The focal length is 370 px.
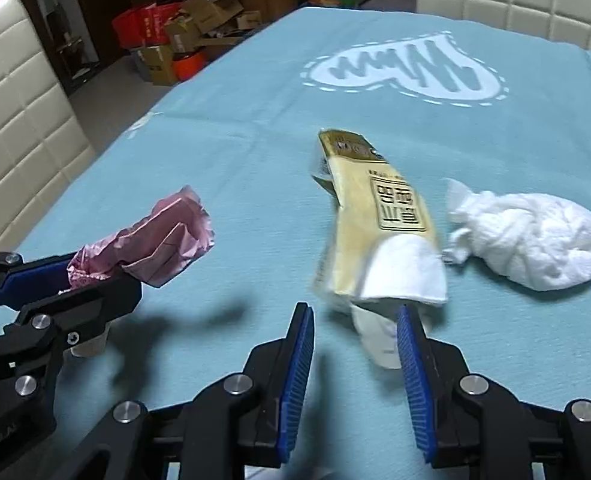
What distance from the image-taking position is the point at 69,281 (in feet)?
0.436

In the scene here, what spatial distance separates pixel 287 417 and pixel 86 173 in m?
0.277

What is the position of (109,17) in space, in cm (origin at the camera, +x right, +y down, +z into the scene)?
(-184.1, -202.3, 269.2)

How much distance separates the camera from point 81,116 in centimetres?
233.1

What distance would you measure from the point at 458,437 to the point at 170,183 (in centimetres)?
21.8

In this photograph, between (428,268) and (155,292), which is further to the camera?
(155,292)

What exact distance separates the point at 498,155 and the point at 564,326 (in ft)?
0.372

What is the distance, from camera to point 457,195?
144 mm

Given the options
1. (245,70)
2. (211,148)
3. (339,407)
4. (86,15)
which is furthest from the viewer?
(86,15)

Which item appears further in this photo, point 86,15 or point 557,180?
point 86,15

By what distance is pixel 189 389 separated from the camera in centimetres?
14.2

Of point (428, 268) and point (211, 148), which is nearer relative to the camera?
point (428, 268)

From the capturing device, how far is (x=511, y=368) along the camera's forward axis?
11.9 centimetres

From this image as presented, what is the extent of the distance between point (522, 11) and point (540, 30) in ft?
0.126

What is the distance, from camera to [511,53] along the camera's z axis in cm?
27.7

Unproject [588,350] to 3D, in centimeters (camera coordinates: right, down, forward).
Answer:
(11.9, 4.8, 11.3)

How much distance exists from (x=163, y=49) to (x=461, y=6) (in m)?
2.163

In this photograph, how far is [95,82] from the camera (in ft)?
9.051

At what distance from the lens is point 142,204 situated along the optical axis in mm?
223

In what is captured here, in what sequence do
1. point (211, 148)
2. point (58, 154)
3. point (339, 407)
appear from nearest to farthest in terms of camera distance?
point (339, 407) < point (211, 148) < point (58, 154)

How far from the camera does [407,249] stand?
127 mm

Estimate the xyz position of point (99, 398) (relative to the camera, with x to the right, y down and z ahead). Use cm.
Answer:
(-9.5, 7.3, 14.5)

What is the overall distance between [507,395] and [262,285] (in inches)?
4.68
